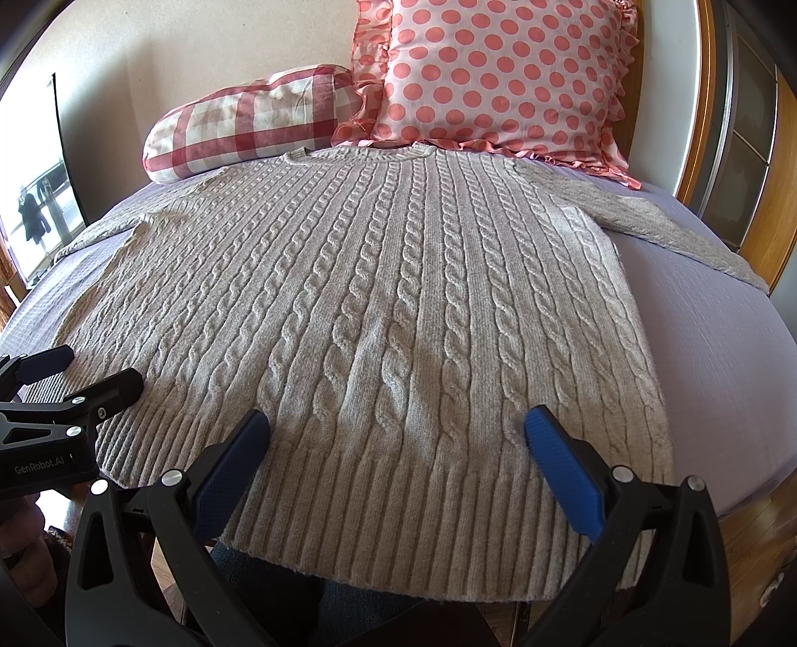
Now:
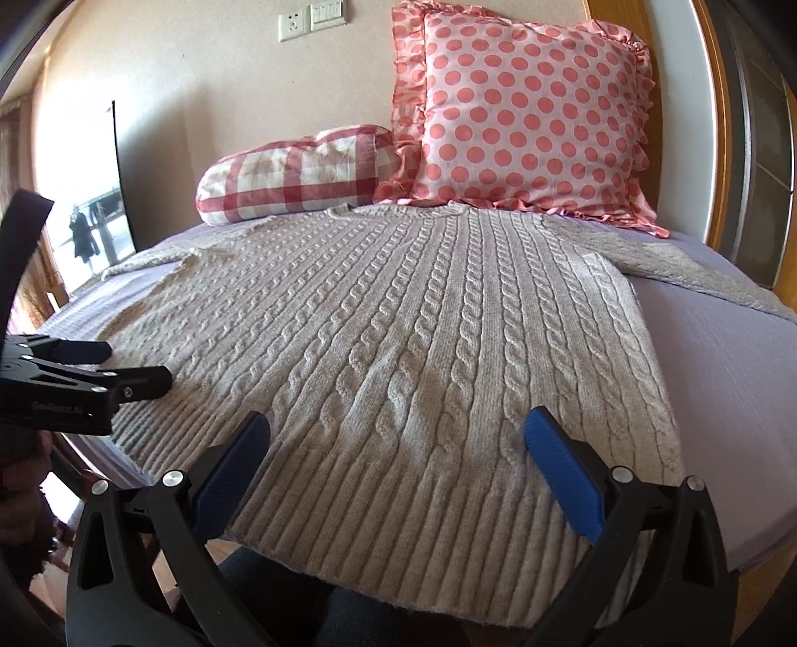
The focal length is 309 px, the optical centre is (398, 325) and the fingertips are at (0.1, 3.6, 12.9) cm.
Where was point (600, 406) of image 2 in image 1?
[593, 380]
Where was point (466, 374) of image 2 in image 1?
[460, 347]
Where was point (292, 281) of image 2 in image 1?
[254, 243]
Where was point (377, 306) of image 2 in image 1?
[353, 268]
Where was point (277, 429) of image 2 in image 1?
[271, 429]
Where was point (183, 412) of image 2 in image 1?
[163, 420]
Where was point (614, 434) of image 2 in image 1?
[607, 409]
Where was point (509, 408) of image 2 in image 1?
[508, 386]
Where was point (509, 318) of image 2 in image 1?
[495, 279]
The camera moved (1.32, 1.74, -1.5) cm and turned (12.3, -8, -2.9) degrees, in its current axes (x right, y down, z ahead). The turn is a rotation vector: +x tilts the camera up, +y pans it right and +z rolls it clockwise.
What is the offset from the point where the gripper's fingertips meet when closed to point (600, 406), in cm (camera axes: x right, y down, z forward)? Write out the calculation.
Same point in image 1: (593, 380)
Lens distortion: large, but it mostly cancels out here
Without the rotation = (593, 380) rotated by (-12.3, 8, 2.9) degrees = (672, 476)
Parallax in x = 672 - 600 = 72 px
Pixels from centre = 672 - 398 = 274 px
Depth = (focal length × move right - pixels from centre × move ahead) / parallax = (309 × 1.32 - 274 × (-1.5)) / 72 = (407.88 - (-411)) / 72 = 818.88 / 72 = 11.4 cm
Right of the camera ≈ 9.1 cm
Down from the camera ≈ 3.7 cm
From the fingertips = (right, down, depth) - fingertips = (9.1, 3.7, 11.4) - (0.1, 3.6, 12.9) = (9.0, 0.1, -1.5) cm
Between the fingers? no
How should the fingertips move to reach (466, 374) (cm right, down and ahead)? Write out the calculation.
Same point in image 1: (460, 347)
Lens distortion: small
Without the rotation = (460, 347) rotated by (-12.3, 8, 2.9) degrees = (507, 423)
Parallax in y = 423 - 374 = 49 px
Pixels from centre = 423 - 325 = 98 px
Depth = (focal length × move down - pixels from centre × move ahead) / parallax = (309 × 1.74 - 98 × (-1.5)) / 49 = (537.66 - (-147)) / 49 = 684.66 / 49 = 14.0 cm
Right of the camera = (x - centre x) × depth / focal length = (466 - 398) × 14.0 / 309 = 3.1 cm
Down from the camera = (y - centre y) × depth / focal length = (374 - 325) × 14.0 / 309 = 2.2 cm
From the fingertips = (right, down, depth) - fingertips = (3.1, 2.2, 14.0) - (0.1, 3.6, 12.9) = (3.0, -1.4, 1.1) cm
Between the fingers? maybe
